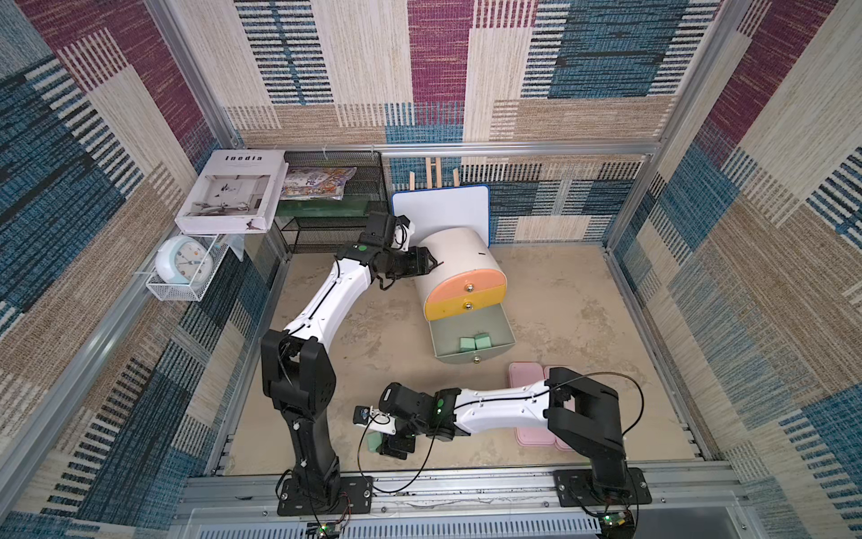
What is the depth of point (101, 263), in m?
0.58
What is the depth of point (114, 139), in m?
0.61
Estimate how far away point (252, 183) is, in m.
0.78
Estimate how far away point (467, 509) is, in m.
0.74
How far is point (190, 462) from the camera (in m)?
0.79
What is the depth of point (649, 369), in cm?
94.3
